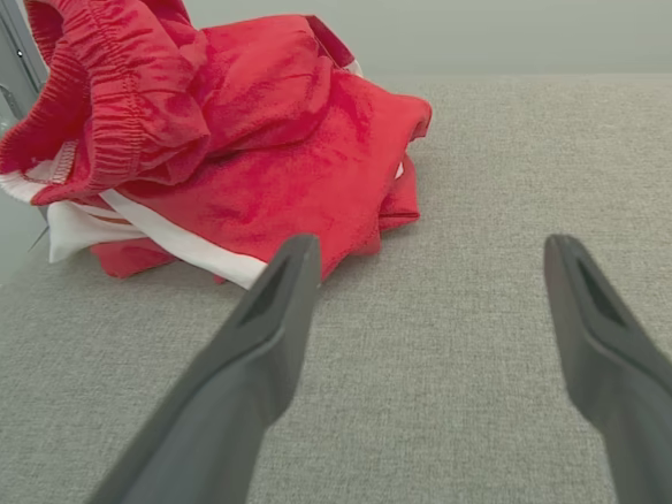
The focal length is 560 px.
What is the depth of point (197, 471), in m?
0.07
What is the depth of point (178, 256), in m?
0.28
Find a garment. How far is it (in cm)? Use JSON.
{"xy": [207, 143], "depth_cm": 25.4}
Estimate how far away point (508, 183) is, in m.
0.34
